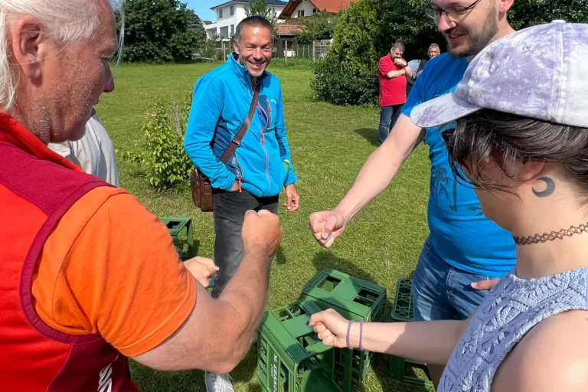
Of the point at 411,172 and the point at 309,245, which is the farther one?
the point at 411,172

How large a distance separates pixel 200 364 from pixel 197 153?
208 cm

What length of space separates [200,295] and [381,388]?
7.96 feet

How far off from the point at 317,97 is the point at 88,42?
572 inches

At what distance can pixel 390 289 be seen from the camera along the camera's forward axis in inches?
163

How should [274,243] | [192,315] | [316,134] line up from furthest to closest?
[316,134]
[274,243]
[192,315]

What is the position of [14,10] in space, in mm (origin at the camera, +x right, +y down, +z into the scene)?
(-575, -381, 901)

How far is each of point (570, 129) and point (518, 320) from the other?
1.33 ft

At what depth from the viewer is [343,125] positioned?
444 inches

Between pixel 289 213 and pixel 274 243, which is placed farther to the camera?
pixel 289 213

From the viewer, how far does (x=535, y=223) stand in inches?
38.7

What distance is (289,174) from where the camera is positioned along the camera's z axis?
11.5 ft

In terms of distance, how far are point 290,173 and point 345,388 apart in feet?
5.32

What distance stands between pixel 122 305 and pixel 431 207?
1647mm

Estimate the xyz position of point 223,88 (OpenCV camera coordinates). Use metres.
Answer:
(-0.46, -0.71, 2.89)

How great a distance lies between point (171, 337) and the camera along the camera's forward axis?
0.95 metres

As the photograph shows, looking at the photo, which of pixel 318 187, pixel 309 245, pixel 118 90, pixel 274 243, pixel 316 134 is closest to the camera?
pixel 274 243

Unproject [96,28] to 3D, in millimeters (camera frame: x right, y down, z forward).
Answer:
(-476, -404, 1060)

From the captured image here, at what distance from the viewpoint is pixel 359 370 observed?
9.29 ft

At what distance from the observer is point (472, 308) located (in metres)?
2.02

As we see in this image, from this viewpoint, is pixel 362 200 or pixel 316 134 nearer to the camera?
pixel 362 200

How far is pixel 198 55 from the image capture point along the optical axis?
41500mm

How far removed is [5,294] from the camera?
31.4 inches
